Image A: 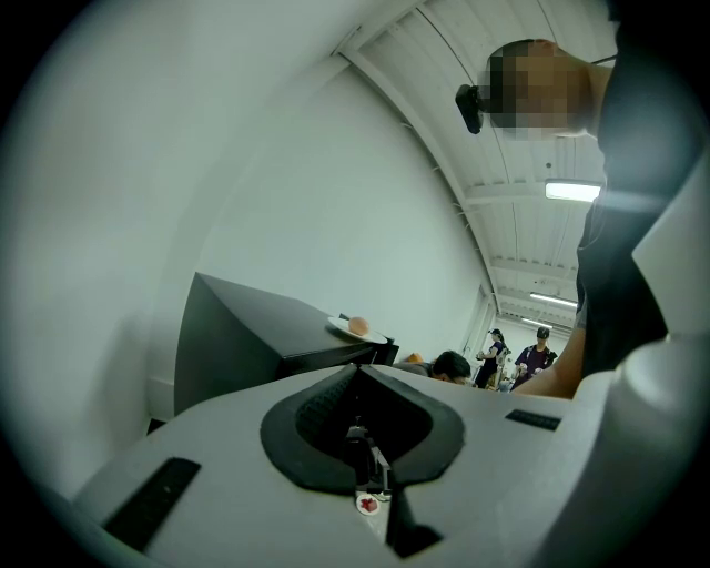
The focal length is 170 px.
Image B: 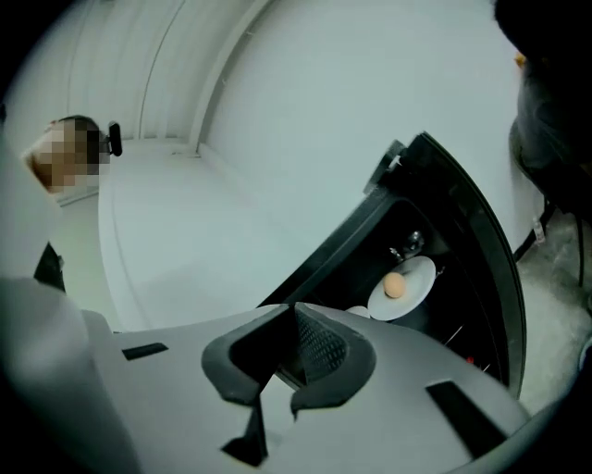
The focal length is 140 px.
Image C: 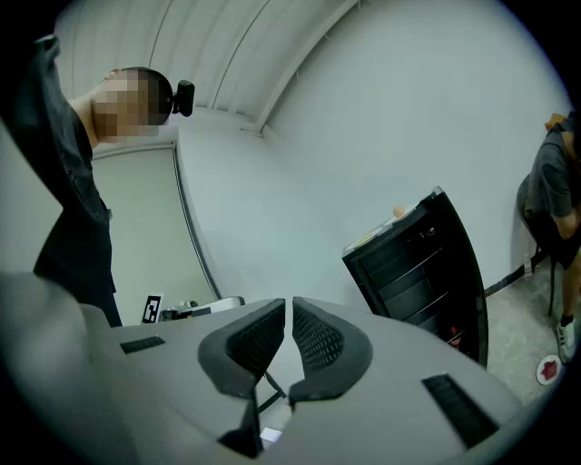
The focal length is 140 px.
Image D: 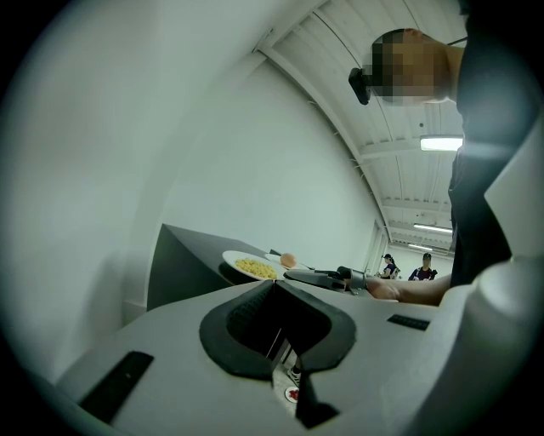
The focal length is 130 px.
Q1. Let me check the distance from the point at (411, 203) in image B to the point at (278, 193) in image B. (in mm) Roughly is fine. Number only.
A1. 852

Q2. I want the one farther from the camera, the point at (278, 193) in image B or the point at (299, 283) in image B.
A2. point at (278, 193) in image B

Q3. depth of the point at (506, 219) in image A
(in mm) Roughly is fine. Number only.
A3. 1695

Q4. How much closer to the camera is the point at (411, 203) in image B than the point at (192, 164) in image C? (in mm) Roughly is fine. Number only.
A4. 597

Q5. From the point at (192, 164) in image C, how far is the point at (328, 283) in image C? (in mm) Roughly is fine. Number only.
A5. 1205

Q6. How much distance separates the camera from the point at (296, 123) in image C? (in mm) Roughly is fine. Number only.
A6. 1197

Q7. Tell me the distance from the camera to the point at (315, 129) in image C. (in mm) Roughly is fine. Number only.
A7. 1084

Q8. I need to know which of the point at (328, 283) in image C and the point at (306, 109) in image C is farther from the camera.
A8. point at (306, 109) in image C

